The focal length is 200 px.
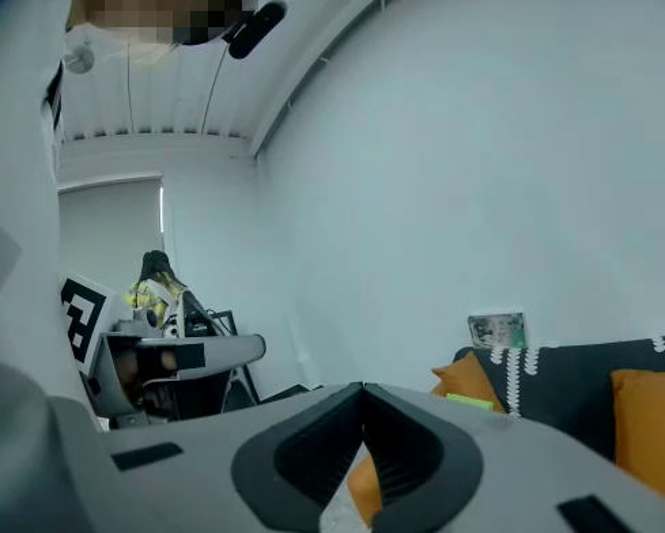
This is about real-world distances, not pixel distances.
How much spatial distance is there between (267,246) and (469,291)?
2.039 m

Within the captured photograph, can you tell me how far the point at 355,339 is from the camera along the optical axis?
1.324 meters

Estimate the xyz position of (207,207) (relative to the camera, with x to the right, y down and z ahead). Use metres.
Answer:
(-1.309, -0.629, 2.009)

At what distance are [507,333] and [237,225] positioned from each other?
2.392 metres

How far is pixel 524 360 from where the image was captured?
19.63 inches

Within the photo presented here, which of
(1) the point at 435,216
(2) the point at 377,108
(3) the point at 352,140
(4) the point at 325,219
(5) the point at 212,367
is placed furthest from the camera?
(4) the point at 325,219

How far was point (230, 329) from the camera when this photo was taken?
5.778 feet

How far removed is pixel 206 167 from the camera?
2061mm

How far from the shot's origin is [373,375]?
1220 millimetres

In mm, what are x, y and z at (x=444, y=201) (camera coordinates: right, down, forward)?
(458, -280, 772)

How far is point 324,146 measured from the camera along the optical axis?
1.400m

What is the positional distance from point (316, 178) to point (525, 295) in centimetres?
146.8

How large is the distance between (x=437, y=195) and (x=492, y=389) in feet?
2.662

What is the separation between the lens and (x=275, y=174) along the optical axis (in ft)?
6.911

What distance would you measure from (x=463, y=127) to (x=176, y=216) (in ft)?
7.766

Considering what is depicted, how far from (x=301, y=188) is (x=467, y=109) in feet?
4.331

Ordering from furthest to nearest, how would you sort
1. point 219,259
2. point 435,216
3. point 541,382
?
point 219,259 > point 435,216 > point 541,382

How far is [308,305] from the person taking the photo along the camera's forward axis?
178.1cm

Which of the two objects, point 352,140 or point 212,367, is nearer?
point 212,367

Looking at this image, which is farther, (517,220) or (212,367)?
(517,220)

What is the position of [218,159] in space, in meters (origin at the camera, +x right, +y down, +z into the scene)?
(-1.328, -1.235, 2.154)

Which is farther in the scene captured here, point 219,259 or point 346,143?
point 219,259

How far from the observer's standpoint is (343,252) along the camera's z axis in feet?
4.375
